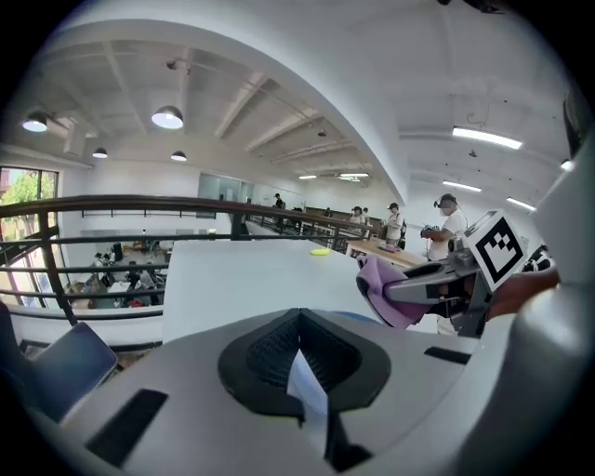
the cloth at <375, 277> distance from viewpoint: 167 millimetres
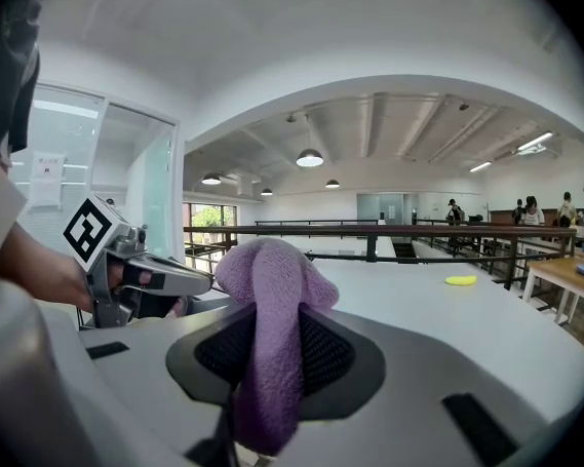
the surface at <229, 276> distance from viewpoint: 114 millimetres
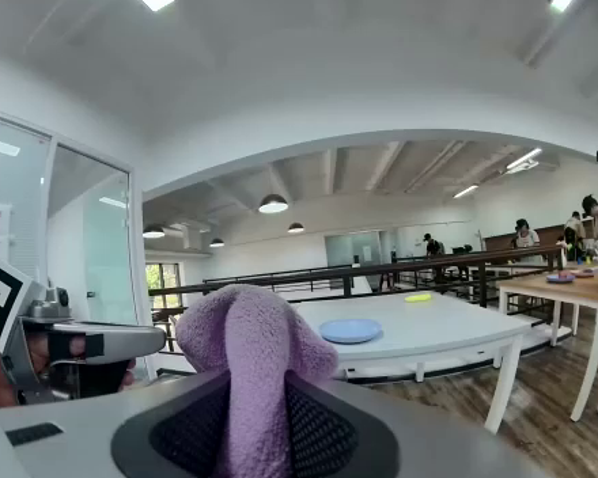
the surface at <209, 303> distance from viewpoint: 110 millimetres
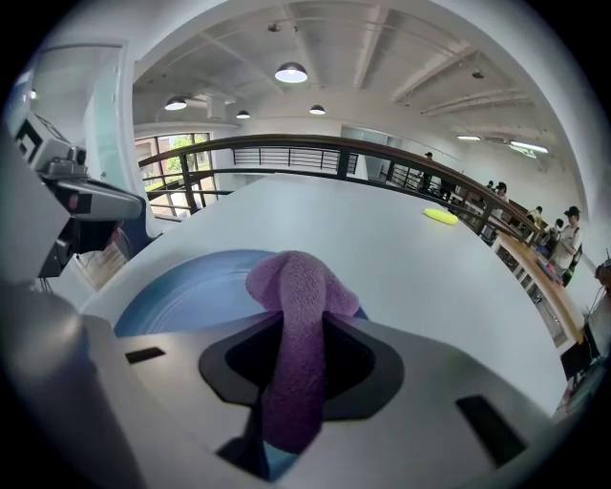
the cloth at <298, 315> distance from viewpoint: 93 millimetres
